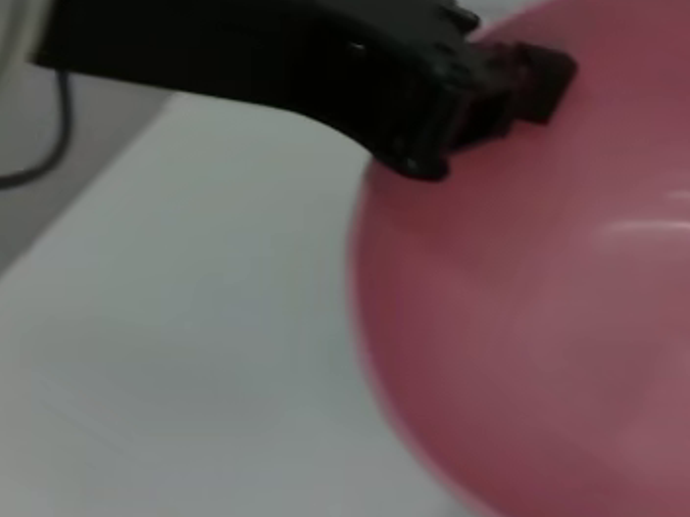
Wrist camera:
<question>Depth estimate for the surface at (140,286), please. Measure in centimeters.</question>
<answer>56.6 centimeters.</answer>
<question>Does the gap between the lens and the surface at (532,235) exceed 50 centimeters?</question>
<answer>No.</answer>
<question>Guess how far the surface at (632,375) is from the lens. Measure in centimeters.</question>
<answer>33.8 centimeters.</answer>
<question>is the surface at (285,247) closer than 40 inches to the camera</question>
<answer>Yes.</answer>
